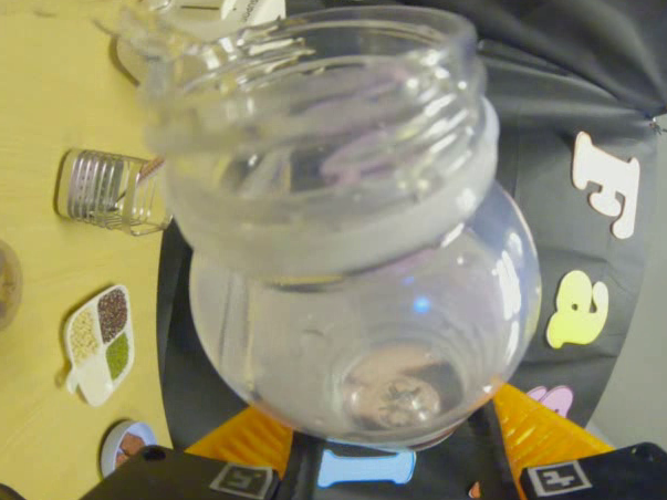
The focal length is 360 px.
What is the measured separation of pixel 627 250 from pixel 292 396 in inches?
46.95

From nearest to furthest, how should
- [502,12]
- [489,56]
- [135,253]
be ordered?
[135,253] < [502,12] < [489,56]

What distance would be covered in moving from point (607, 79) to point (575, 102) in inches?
6.61

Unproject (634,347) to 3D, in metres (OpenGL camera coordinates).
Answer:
(1.224, -0.501, -1.080)

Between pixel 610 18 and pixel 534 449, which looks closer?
pixel 534 449

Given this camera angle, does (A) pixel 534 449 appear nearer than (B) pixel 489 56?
Yes

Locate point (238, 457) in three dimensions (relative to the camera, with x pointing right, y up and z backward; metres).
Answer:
(-0.029, -0.064, -0.082)

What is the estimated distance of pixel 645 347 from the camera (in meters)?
1.039

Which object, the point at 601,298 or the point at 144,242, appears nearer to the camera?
the point at 144,242

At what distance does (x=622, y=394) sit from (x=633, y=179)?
42.81 inches

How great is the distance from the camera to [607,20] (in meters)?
0.526

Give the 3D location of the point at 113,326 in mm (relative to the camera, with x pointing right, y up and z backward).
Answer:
(-285, -111, -391)

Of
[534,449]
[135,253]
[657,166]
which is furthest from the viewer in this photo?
[657,166]

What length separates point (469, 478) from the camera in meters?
0.789

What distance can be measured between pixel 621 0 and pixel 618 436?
1939mm

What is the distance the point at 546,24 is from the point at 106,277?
1.094 meters

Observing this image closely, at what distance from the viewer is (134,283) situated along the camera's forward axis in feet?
1.541

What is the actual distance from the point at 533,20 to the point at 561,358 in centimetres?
105.2

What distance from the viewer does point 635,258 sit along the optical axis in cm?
86.0

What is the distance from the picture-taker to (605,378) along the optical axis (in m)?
0.839

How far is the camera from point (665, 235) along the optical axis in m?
0.980

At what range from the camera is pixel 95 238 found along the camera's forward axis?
1.176ft

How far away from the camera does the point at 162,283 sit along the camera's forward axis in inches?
27.27
